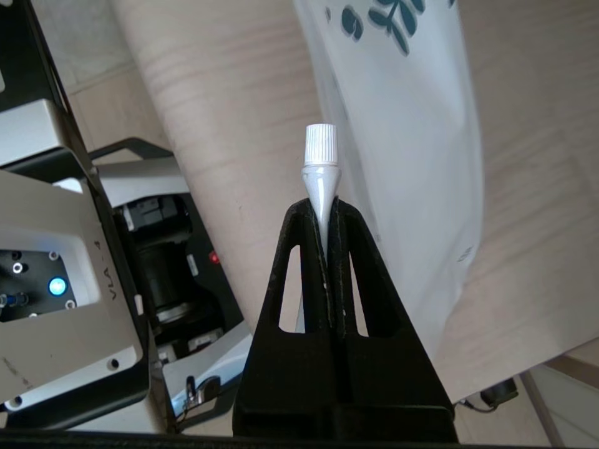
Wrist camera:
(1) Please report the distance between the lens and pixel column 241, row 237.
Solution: Approximately 0.288 m.
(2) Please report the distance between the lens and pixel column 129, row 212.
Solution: Approximately 0.841 m.
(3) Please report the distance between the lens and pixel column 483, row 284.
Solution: Approximately 0.286 m.
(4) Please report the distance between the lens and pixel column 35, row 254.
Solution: Approximately 0.411 m.
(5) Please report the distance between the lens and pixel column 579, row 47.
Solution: Approximately 0.304 m.
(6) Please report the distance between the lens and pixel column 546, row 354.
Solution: Approximately 0.281 m.
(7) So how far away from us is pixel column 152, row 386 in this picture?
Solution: Approximately 0.393 m.
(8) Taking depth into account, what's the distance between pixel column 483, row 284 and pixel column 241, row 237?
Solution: Approximately 0.175 m.
